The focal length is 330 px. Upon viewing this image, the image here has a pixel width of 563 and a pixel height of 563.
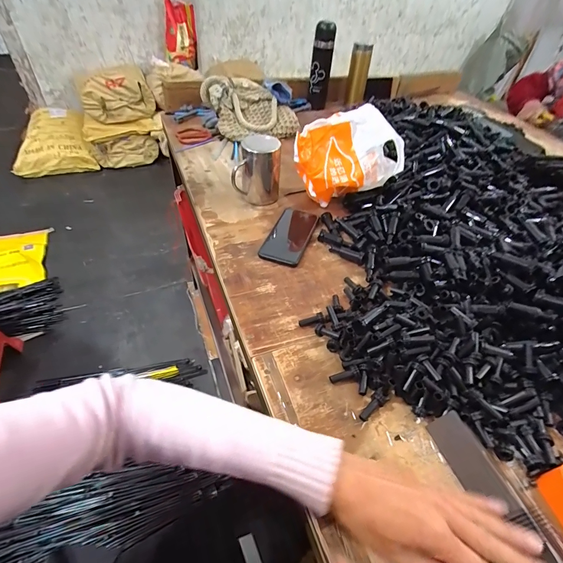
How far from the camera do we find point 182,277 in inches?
60.91

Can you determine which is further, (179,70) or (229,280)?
(179,70)

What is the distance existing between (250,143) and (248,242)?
7.43 inches

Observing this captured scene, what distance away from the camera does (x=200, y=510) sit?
1.434 feet

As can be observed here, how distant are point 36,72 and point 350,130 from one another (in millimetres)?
2311

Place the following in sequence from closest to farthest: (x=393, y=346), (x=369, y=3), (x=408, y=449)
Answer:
(x=408, y=449) < (x=393, y=346) < (x=369, y=3)

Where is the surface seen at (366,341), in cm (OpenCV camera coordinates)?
(11.5, 8.2, 45.3)

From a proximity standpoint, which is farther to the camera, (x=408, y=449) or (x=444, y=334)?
(x=444, y=334)

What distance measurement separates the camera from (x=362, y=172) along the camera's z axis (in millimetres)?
636

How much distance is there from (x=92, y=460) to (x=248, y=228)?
1.468ft

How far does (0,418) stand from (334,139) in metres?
0.61

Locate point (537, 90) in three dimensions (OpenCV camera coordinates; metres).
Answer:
(0.957, -0.713, 1.250)

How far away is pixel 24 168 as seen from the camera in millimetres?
1912

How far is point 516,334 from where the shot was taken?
464mm

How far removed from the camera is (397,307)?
0.50 meters

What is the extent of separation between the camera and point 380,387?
0.43 meters

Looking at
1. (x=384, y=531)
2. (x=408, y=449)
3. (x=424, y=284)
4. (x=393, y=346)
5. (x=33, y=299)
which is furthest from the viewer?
(x=33, y=299)

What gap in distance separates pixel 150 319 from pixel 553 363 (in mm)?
1310

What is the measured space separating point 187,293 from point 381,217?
3.282 ft

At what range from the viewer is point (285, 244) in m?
0.79

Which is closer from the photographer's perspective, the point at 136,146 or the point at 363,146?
the point at 363,146

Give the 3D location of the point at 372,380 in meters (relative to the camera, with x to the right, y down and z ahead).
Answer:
(0.116, 0.127, 0.430)

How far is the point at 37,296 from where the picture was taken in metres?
1.35
